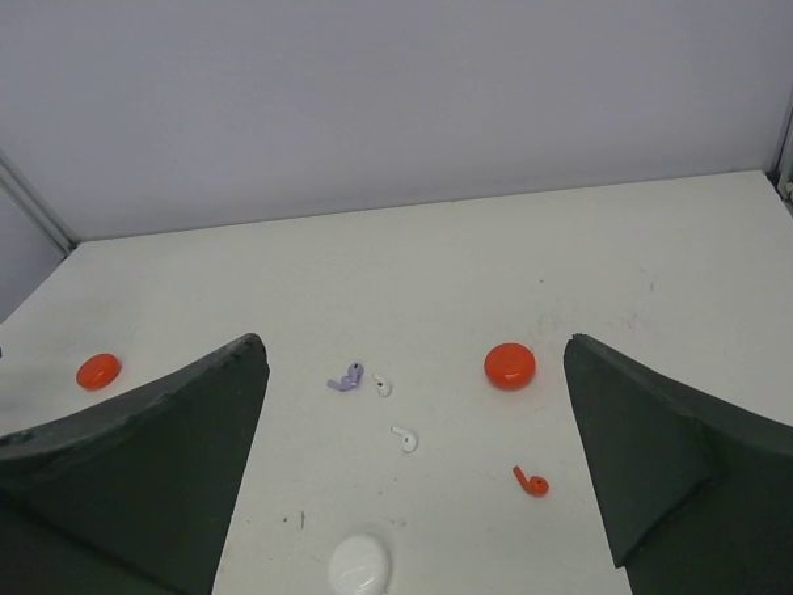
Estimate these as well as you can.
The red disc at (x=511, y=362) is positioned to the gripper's right.
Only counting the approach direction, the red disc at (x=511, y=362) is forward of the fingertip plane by 16.9cm.
